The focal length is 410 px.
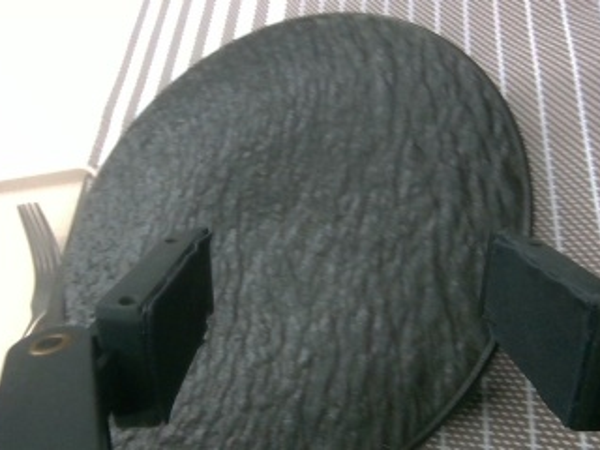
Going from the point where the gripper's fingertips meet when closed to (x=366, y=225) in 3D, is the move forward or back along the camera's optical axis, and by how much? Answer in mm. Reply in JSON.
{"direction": "forward", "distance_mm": 45}

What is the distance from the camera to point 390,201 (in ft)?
0.51

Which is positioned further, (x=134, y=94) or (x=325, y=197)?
(x=134, y=94)

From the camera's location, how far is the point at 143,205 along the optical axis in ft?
0.70

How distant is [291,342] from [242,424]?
33mm

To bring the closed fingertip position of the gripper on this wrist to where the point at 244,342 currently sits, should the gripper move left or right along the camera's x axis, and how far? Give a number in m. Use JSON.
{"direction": "left", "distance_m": 0.033}

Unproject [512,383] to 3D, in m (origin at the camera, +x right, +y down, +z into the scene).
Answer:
(0.067, 0.050, 0.126)

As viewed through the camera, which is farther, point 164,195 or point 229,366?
point 164,195

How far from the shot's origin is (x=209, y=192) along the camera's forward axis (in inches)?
7.95

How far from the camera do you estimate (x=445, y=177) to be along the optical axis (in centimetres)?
14.5

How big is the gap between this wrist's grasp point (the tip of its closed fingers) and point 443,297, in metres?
0.04

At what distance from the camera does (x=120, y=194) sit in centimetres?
21.7

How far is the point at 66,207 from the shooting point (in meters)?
0.26

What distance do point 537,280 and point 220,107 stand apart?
17.9cm

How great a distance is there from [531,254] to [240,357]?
0.376 feet

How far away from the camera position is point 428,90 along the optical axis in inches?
6.25

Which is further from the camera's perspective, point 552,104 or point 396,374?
point 552,104

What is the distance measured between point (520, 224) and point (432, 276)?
32mm

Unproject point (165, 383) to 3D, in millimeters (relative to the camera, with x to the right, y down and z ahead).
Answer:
(-24, 28, 73)

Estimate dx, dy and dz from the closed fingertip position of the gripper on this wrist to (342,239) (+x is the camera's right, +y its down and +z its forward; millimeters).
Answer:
(5, -1, 48)

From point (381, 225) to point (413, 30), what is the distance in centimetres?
8.5

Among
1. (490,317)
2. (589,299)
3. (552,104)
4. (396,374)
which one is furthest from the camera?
(552,104)

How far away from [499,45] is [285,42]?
0.327 feet

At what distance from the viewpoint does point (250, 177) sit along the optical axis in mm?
195

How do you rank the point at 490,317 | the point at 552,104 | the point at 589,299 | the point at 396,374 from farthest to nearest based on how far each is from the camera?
1. the point at 552,104
2. the point at 396,374
3. the point at 490,317
4. the point at 589,299

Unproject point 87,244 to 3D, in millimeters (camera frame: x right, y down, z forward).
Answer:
(-107, 10, 208)

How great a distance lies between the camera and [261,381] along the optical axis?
149 millimetres
